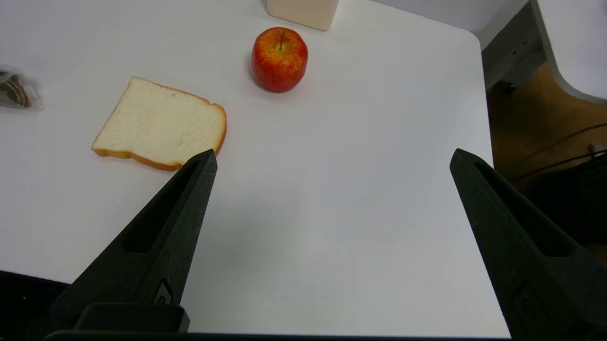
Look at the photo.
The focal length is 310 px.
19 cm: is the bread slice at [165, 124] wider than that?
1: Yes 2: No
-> 2
